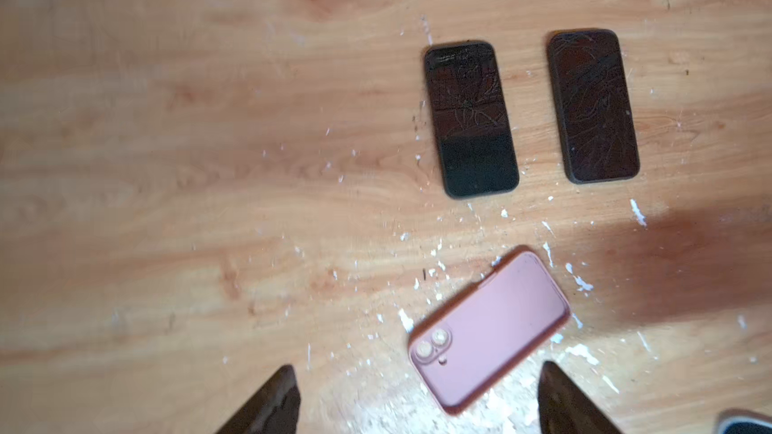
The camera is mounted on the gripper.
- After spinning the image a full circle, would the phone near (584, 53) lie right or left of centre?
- right
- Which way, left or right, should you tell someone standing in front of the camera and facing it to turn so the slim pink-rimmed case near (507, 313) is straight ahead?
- left
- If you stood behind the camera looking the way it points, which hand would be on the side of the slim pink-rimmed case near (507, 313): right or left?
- right
